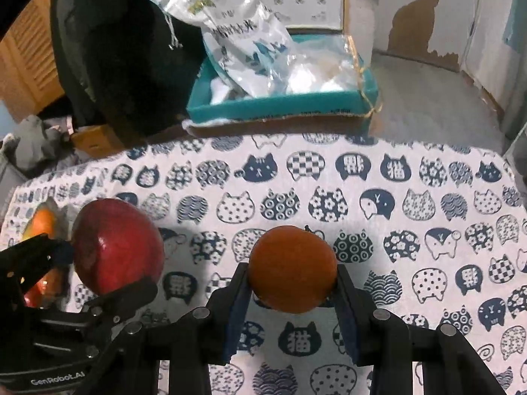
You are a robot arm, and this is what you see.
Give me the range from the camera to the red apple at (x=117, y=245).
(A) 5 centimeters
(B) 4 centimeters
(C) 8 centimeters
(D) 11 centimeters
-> (D)
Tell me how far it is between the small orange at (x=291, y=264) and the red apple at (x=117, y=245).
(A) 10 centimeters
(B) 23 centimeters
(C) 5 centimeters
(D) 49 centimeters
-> (A)
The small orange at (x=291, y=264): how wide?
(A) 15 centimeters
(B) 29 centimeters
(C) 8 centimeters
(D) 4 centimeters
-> (D)
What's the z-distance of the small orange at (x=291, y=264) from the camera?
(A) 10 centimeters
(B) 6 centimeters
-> (A)
